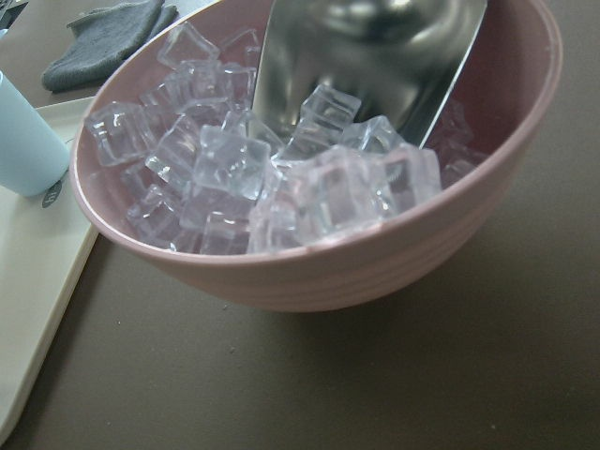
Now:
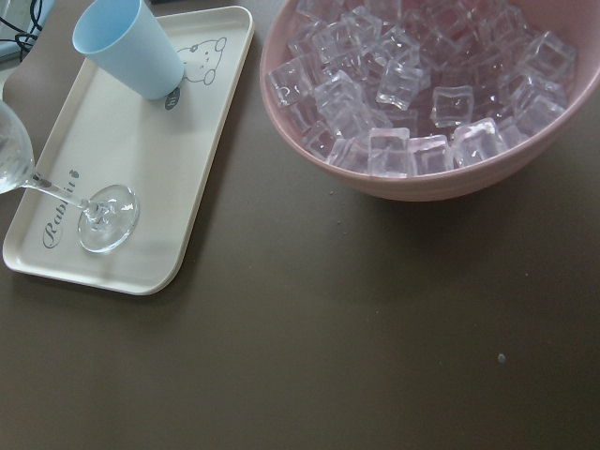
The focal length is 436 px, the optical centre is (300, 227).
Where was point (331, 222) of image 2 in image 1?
[222, 350]
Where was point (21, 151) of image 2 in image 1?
out of view
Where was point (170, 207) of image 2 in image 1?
[21, 334]
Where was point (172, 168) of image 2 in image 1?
[34, 280]
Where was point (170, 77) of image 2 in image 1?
[48, 169]
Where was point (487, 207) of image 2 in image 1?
[430, 321]
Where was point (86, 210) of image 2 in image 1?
out of view
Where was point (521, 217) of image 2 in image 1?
[478, 334]
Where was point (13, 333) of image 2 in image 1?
out of view
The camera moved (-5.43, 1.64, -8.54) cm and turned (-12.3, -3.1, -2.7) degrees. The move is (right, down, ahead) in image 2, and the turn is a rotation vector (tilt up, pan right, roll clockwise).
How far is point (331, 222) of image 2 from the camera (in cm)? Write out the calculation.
In image 1: (222, 350)
Lens distortion: small
With the camera's turn undone = (222, 350) rotated by (12.3, 3.1, 2.7) degrees = (245, 250)
Shift in x = 245 - 331 = -86 px
Pixels from centre = 245 - 300 = -55 px
Depth = (focal length * move right - pixels from centre * move ahead) / shift = (436 * (-5.43) - (-55) * (-8.54)) / (-86) = (-2367.48 - 469.7) / (-86) = -2837.18 / (-86) = 33.0 cm
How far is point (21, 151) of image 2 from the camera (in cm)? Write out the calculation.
In image 1: out of view, so can't triangulate
Depth by eye ~ 31.0 cm
